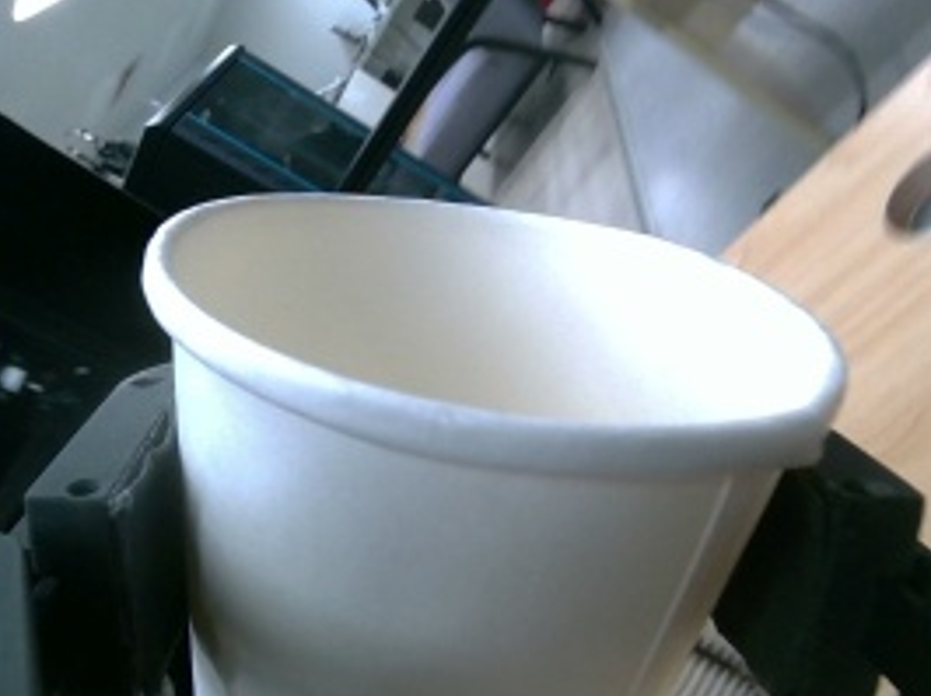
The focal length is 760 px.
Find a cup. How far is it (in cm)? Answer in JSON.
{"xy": [474, 459], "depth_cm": 5.2}
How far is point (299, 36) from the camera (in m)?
4.01
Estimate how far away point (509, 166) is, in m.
3.40
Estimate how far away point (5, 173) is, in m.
1.26
